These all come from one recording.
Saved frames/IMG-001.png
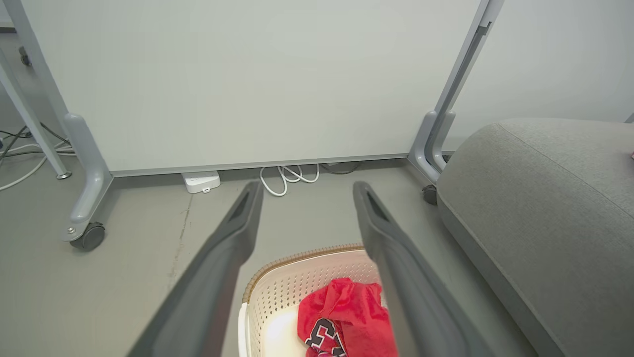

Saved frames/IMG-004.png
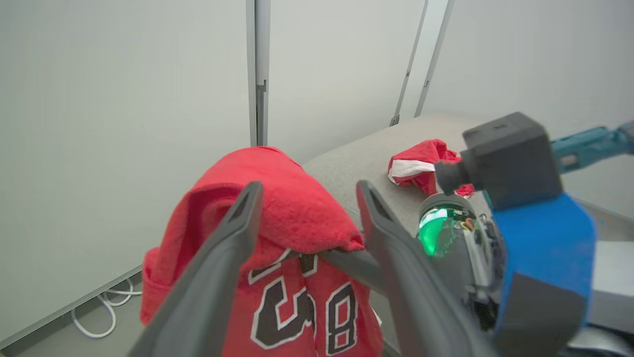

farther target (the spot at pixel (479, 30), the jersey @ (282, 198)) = spot at pixel (479, 30)
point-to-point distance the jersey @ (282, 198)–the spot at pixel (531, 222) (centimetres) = 10.0
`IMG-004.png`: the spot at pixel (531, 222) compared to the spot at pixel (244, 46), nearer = spot at pixel (531, 222)
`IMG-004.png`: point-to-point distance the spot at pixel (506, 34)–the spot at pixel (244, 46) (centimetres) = 120.1
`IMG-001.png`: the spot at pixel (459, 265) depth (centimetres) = 61.0
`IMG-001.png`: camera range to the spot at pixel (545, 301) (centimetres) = 38.3
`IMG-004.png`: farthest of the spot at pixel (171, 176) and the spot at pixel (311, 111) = spot at pixel (311, 111)
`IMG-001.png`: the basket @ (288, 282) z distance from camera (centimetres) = 43.1
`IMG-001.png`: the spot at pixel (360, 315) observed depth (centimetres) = 35.9
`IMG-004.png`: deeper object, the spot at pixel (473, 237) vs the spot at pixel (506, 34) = spot at pixel (506, 34)
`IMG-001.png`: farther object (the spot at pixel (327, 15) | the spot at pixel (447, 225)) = spot at pixel (447, 225)
